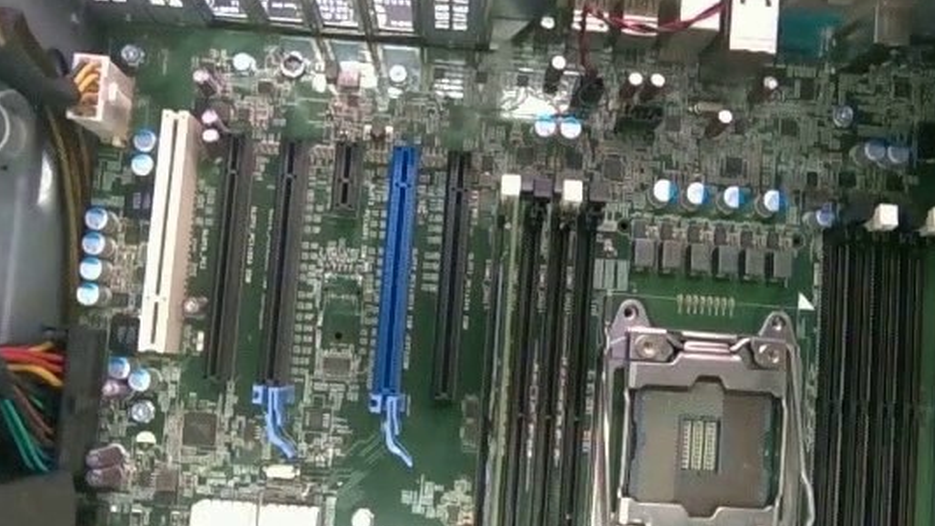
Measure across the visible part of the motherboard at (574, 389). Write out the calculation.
True span ~ 30.4 cm
Edge pixels: (109, 379), (932, 398)
Span in the image = sqrt((932 - 109)**2 + (398 - 379)**2) = 823 px
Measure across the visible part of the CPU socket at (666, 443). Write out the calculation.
True span ~ 7.8 cm
Edge pixels: (593, 440), (802, 450)
Span in the image = sqrt((802 - 593)**2 + (450 - 440)**2) = 209 px
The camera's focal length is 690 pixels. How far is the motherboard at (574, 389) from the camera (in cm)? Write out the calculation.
Distance = focal length * true span / span in the image = 690 * 30.4 / 823 = 25.5 cm
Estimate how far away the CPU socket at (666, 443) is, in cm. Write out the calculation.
Distance = focal length * true span / span in the image = 690 * 7.8 / 209 = 25.8 cm
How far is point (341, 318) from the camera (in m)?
0.254
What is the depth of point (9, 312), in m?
0.224
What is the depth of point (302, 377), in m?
0.253
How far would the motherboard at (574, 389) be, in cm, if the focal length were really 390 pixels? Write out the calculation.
Distance = focal length * true span / span in the image = 390 * 30.4 / 823 = 14.4 cm
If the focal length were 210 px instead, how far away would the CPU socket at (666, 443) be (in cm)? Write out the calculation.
Distance = focal length * true span / span in the image = 210 * 7.8 / 209 = 7.8 cm
